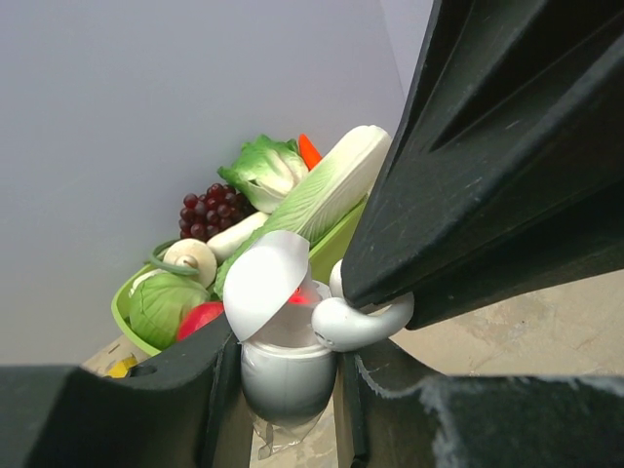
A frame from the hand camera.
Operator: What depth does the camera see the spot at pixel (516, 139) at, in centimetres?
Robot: 6 centimetres
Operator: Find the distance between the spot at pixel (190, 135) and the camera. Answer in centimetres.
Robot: 60 centimetres
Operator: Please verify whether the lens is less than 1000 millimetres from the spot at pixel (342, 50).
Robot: Yes
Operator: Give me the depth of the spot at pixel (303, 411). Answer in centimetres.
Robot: 9 centimetres
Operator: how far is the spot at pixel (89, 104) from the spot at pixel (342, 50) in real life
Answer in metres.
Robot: 0.46 metres
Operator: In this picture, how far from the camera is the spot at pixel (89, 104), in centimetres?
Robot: 52 centimetres
